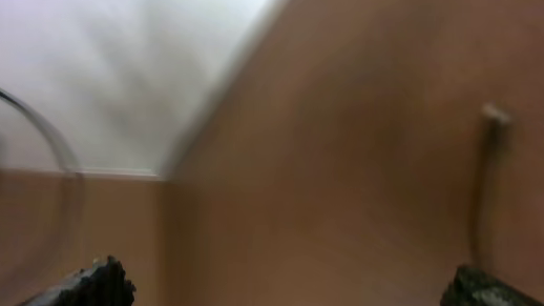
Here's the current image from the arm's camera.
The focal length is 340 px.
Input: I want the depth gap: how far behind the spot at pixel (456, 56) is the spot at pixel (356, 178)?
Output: 8.9 cm
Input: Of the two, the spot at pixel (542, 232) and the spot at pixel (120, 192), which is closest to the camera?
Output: the spot at pixel (542, 232)
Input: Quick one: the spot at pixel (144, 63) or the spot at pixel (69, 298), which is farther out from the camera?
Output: the spot at pixel (144, 63)
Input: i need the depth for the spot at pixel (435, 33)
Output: 27.6 cm
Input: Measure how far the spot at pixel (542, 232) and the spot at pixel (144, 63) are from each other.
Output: 51.8 cm
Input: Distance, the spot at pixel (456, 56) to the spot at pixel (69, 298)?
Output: 28.0 cm
